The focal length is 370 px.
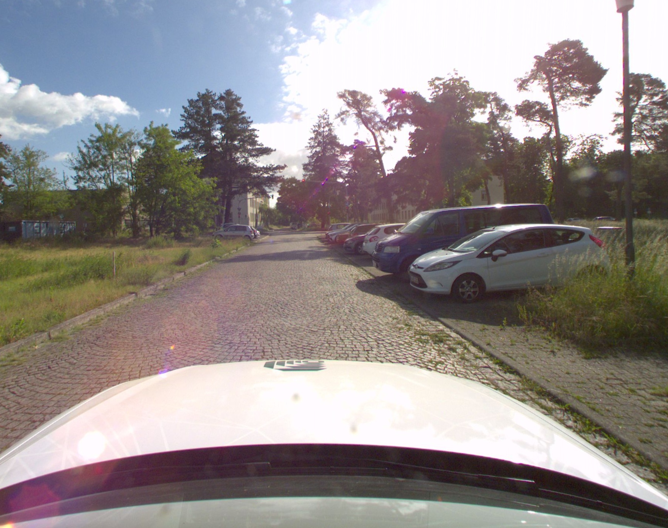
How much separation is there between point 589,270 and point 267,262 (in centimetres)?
1014

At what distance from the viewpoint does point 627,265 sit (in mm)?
5738

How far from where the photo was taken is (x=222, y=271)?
12044mm

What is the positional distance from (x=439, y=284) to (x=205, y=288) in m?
5.45

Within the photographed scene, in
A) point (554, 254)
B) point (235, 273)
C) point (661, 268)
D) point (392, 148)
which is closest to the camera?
point (661, 268)

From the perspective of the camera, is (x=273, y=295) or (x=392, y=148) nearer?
(x=273, y=295)

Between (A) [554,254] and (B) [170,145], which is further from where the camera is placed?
(B) [170,145]

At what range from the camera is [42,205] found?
51686 millimetres

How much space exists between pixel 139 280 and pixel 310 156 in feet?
232

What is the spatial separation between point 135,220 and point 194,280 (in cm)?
2443

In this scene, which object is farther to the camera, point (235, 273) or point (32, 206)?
point (32, 206)

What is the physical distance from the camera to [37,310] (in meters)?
6.20

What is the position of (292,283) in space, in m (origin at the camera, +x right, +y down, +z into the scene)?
(-1.11, 0.48, 9.55)

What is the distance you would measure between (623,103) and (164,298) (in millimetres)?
9014

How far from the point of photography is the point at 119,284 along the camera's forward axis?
331 inches

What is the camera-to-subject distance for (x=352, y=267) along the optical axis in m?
13.7

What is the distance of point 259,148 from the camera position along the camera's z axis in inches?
2089

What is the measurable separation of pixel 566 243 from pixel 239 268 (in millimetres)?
9292

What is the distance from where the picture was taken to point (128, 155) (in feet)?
88.4

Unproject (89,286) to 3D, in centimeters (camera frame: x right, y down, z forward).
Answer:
(-573, 55, 810)

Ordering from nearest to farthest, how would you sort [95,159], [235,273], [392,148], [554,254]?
[554,254]
[235,273]
[95,159]
[392,148]

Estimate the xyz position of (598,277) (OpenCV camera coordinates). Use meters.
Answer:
(4.17, 0.17, 6.54)

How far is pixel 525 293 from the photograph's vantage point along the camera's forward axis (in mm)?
6769
